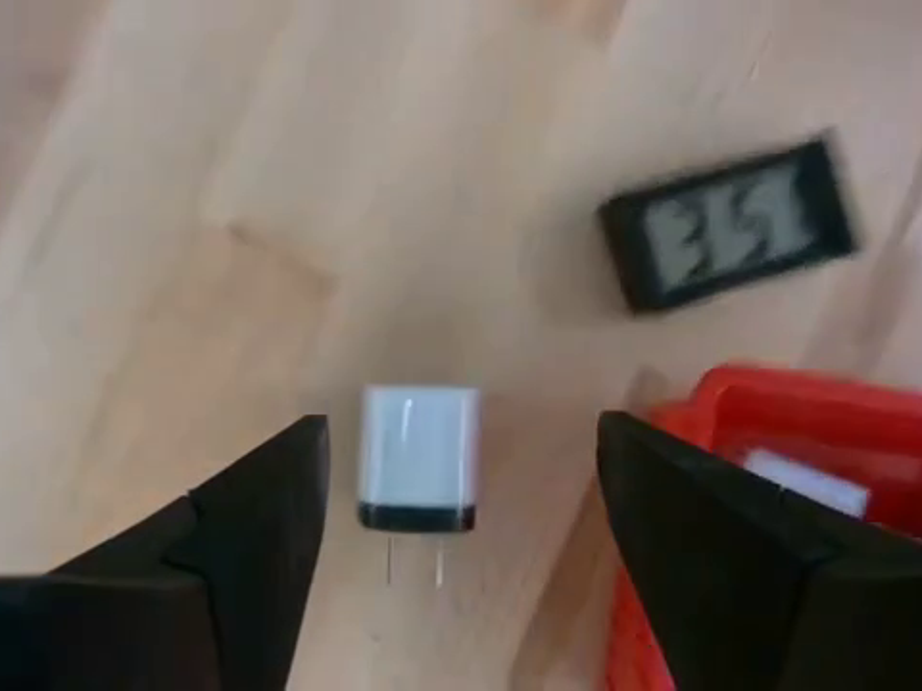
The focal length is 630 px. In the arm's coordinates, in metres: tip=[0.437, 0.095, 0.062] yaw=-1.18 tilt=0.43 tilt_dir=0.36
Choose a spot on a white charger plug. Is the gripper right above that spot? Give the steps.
White charger plug: pixel (417, 457)
Going straight down, the gripper lands at: (459, 428)
Gap right in the picture: about -0.009 m
Gap up in the picture: about -0.007 m
Picture right, in the arm's axes = (cos(yaw), sin(yaw)) = (cos(-1.18), sin(-1.18)) = (0.381, -0.925)
Picture up, in the arm's axes = (-sin(yaw), cos(yaw)) = (0.925, 0.381)
Move = gap right * picture right + gap up * picture up = -0.009 * (0.381, -0.925) + (-0.007) * (0.925, 0.381) = (-0.010, 0.006) m
Goal = tip + move = (0.437, 0.095) + (-0.010, 0.006) = (0.427, 0.101) m
Length of the move = sqrt((-0.010)^2 + 0.006^2) = 0.012 m
Lined up (within 0.02 m)? 0.012 < 0.02, so yes
